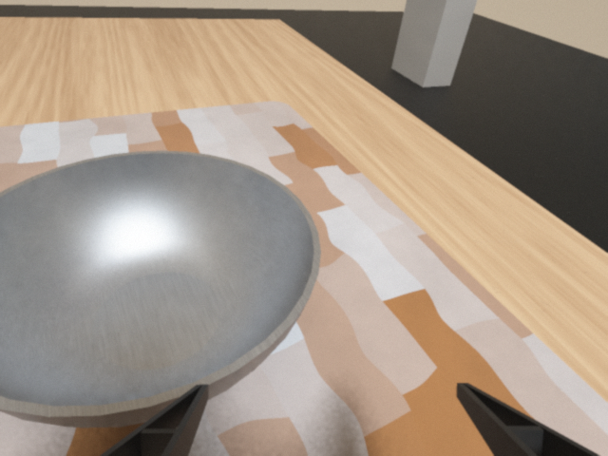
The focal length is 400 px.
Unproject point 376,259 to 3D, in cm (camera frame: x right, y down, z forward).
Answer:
(4.6, 2.0, 25.3)

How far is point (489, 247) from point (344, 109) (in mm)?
236

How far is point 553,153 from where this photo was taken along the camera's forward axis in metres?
2.126

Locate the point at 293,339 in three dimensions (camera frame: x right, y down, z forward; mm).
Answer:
(-6, 56, 200)

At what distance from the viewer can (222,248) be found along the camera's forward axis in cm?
22.9

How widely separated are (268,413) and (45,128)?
1.050ft

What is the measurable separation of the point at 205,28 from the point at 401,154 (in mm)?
461

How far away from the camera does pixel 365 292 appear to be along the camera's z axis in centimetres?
23.0

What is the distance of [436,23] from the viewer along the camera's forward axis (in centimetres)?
254.4

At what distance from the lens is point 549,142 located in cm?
223.9

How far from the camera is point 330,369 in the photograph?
0.189m

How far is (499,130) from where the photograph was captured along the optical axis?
230.1 cm

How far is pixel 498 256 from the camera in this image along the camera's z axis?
10.50 inches

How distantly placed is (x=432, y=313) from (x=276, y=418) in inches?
4.10

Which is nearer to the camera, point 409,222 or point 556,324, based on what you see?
point 556,324

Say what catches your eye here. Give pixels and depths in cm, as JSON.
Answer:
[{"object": "bowl", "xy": [144, 283], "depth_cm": 21.5}]

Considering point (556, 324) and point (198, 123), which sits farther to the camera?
point (198, 123)

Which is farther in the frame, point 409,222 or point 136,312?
point 409,222
